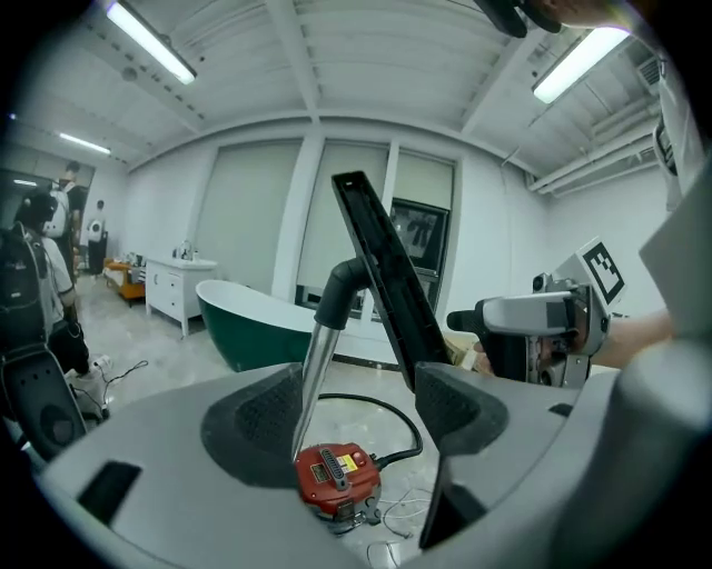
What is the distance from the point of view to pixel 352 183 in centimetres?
19.6

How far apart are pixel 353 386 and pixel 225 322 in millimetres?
1134

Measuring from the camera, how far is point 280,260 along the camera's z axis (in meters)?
1.65

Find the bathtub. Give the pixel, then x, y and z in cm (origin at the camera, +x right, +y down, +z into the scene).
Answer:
(250, 327), at (-73.1, 31.0, 101.3)

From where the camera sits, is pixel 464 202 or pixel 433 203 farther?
pixel 433 203

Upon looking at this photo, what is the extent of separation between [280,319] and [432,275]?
5.560 ft

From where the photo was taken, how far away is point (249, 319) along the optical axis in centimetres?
100.3

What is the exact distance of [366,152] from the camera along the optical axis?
1706 millimetres

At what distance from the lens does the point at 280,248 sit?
5.386 feet

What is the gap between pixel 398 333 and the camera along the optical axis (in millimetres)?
145

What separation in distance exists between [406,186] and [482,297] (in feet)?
4.96

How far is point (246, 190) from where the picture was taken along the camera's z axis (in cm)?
172.9

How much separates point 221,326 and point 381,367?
4.934 ft

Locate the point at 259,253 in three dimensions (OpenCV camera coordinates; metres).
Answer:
(-1.134, -0.323, 1.764)

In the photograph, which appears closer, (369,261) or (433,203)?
(369,261)

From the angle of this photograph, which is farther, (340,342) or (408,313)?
(340,342)

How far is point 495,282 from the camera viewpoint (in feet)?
5.19

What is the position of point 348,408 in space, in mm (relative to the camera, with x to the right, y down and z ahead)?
(-70, 919, 1051)
